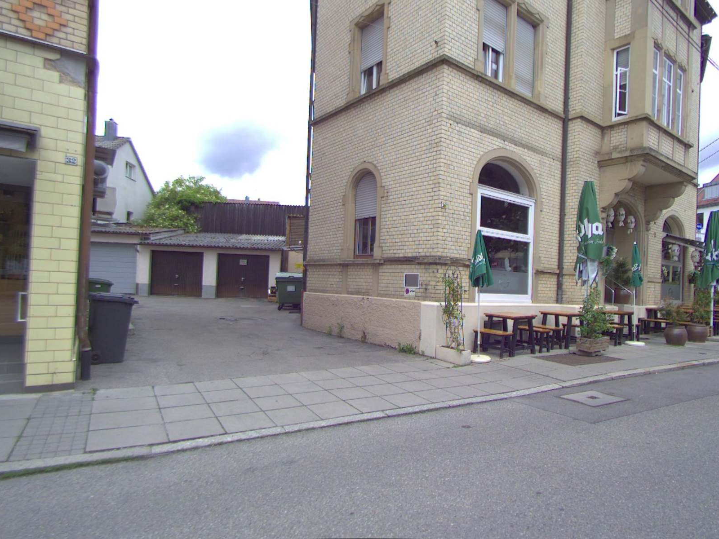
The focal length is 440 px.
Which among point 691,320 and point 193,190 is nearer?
point 691,320

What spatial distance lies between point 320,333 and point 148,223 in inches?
791

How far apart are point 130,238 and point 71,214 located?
61.3ft

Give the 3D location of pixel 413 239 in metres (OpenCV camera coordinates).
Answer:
(1.10, -0.60, 9.01)

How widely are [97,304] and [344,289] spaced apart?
17.8 ft

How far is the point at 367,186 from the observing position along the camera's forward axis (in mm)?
10575

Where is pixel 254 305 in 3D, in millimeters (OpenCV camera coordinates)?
(-4244, 1404, 18004)

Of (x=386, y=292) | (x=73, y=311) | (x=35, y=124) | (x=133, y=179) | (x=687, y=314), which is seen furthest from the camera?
(x=133, y=179)

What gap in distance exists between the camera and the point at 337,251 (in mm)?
11143

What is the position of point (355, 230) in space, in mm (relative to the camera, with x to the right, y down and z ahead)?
(-102, -917, 10914)

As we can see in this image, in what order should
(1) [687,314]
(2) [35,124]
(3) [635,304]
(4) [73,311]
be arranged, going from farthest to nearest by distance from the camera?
1. (3) [635,304]
2. (1) [687,314]
3. (4) [73,311]
4. (2) [35,124]

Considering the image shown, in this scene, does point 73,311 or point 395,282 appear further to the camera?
point 395,282

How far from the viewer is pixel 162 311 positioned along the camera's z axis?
14.2 m

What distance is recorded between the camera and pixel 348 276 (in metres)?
10.7

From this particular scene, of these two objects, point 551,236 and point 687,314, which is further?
point 687,314

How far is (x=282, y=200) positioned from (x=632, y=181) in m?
20.4

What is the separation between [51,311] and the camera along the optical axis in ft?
17.2

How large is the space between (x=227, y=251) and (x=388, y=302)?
14.8 metres

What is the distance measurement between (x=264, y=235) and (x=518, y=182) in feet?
60.5

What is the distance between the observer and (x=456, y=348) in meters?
7.81

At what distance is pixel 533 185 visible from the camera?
34.7ft

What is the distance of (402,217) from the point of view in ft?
30.5

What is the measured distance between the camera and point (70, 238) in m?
5.35
